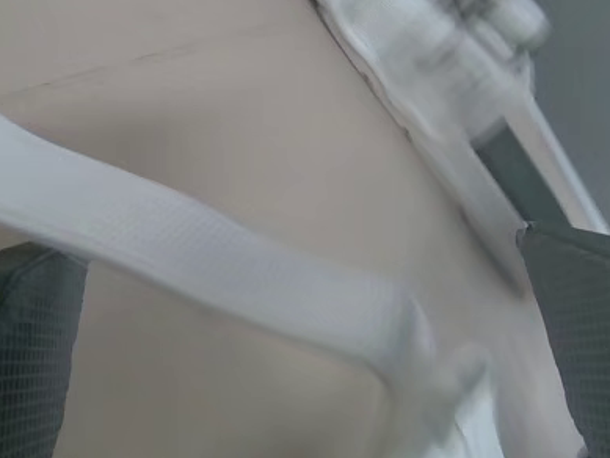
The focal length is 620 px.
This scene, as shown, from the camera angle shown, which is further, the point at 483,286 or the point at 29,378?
the point at 483,286

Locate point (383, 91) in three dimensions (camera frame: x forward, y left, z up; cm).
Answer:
(27.0, -3.4, 6.0)

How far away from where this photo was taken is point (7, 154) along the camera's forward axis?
81 millimetres

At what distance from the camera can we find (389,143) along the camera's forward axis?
26.2 centimetres

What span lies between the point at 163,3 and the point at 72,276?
0.345ft

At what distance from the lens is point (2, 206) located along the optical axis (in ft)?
0.25

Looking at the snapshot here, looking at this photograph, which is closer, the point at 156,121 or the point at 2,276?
the point at 2,276

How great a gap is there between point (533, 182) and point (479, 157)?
0.116ft

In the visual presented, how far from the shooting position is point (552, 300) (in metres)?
0.09

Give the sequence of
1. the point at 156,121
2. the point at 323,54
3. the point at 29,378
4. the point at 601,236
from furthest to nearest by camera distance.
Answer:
the point at 323,54, the point at 156,121, the point at 601,236, the point at 29,378

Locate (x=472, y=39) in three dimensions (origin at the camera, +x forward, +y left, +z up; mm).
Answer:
(257, -68, 78)

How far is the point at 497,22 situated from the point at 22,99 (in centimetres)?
20.9

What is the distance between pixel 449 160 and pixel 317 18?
0.289ft

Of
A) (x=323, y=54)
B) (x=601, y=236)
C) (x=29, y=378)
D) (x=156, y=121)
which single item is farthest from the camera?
(x=323, y=54)

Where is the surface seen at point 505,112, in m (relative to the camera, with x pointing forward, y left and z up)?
(0.271, -0.086, 0.050)

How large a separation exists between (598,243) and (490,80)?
7.59 inches

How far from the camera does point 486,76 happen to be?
263 millimetres

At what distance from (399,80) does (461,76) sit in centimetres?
2.6

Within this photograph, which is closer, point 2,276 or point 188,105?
point 2,276

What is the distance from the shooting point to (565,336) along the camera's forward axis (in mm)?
86

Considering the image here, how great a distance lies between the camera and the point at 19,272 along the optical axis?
0.229ft

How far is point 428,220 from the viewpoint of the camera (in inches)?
10.27

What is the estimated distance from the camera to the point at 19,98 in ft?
0.34
